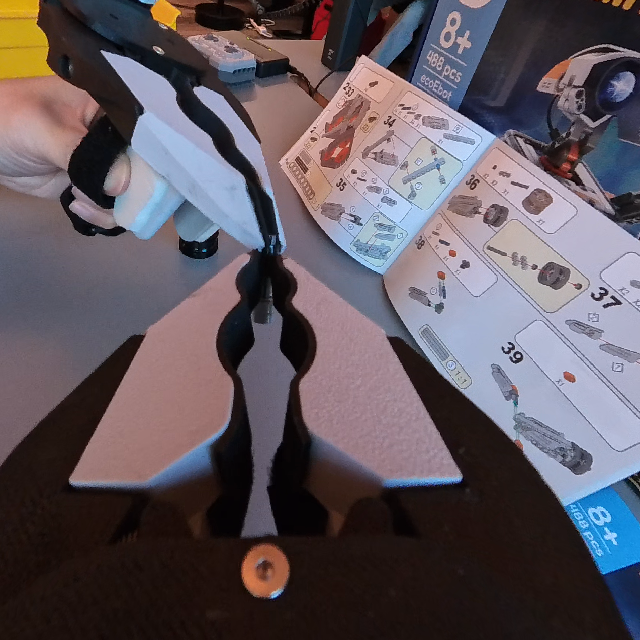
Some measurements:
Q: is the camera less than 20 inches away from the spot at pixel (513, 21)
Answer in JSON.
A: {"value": true}
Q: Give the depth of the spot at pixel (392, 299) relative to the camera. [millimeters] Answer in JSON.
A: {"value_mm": 311}
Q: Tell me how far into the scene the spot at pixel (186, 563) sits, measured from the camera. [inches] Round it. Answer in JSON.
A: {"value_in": 2}
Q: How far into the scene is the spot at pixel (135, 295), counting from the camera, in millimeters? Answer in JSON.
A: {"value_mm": 267}
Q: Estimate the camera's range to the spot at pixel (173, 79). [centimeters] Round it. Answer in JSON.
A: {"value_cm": 18}
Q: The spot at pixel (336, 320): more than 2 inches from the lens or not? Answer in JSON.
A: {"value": true}
